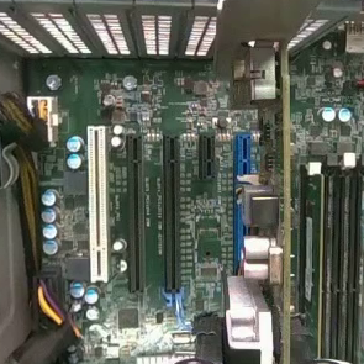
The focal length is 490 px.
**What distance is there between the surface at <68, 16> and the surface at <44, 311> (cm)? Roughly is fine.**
Roughly 15 centimeters.

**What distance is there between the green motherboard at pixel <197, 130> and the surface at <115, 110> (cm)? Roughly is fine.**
Roughly 5 centimeters.

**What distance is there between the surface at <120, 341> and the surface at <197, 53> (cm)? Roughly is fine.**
Roughly 17 centimeters.

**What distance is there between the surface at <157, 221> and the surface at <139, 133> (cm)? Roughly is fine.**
Roughly 5 centimeters.

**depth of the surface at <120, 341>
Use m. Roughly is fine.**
Roughly 0.29 meters.

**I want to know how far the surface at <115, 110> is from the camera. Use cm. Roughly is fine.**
Roughly 27 centimeters.

